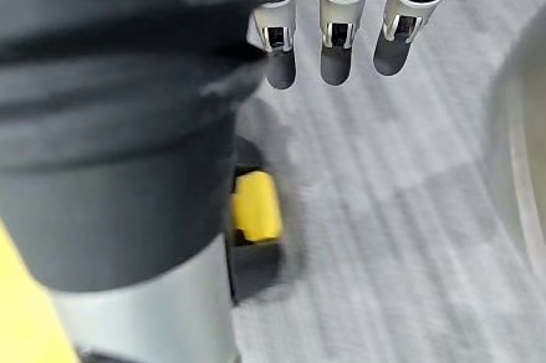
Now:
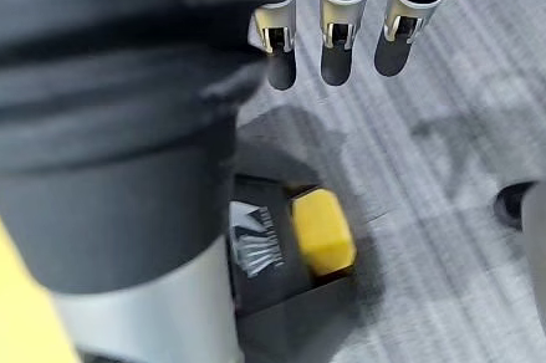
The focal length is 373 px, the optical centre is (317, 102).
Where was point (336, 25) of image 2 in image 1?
on the gripper
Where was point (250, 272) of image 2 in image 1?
hidden
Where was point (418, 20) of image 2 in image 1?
on the gripper
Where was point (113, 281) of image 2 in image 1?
on the gripper
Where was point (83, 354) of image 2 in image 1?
on the gripper
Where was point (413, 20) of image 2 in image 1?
on the gripper
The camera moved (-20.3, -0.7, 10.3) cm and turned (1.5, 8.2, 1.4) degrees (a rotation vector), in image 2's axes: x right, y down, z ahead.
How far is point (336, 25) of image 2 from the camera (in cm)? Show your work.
Same point in image 1: it moves with the camera, so can't triangulate
Estimated depth ≈ 15.6 cm
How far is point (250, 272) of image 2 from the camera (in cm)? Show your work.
Same point in image 1: hidden, so can't triangulate
Estimated depth ≈ 34.3 cm
